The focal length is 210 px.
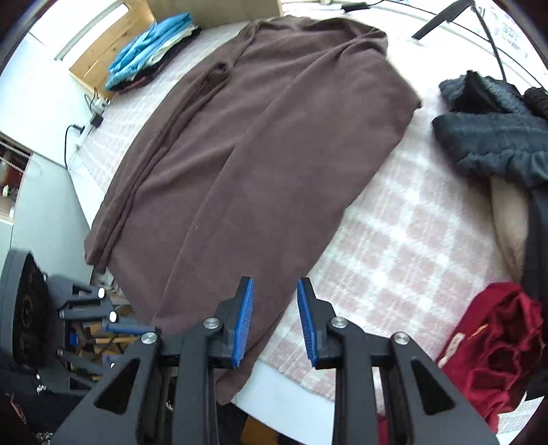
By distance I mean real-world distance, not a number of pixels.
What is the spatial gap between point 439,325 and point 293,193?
168mm

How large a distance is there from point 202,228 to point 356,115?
0.601 feet

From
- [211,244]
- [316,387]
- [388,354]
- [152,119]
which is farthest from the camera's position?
[152,119]

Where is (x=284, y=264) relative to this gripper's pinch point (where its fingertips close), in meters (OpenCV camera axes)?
(0.007, -0.007, 0.037)

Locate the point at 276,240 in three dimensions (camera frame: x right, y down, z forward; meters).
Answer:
(0.002, 0.010, 0.171)

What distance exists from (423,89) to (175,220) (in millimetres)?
332

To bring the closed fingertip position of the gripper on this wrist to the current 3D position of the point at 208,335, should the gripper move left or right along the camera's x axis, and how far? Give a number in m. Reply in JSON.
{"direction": "left", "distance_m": 0.026}

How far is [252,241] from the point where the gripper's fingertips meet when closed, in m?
0.057

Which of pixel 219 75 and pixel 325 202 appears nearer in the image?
pixel 325 202

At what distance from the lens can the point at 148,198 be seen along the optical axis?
24.2cm

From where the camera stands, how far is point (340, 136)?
0.561 ft

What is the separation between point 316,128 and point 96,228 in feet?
1.210

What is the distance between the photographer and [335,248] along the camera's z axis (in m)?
0.160

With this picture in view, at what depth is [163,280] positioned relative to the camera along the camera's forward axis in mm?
207

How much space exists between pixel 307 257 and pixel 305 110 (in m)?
0.144

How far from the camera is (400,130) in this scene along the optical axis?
0.159 meters

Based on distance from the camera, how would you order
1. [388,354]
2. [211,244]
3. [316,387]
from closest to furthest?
[388,354]
[316,387]
[211,244]

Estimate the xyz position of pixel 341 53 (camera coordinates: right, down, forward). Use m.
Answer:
(0.086, -0.225, 0.189)

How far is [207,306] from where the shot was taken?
176 mm

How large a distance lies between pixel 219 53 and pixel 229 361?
0.416 meters

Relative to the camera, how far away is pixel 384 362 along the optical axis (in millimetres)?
62

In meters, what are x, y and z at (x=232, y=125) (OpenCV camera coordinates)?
(-0.050, -0.122, 0.226)

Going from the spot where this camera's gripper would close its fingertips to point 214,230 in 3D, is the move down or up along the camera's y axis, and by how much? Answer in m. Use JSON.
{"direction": "up", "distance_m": 0.034}

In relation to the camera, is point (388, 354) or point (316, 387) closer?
point (388, 354)

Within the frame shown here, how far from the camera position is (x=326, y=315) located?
83 millimetres

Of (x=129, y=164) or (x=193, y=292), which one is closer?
(x=193, y=292)

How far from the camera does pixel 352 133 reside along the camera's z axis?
16.8 centimetres
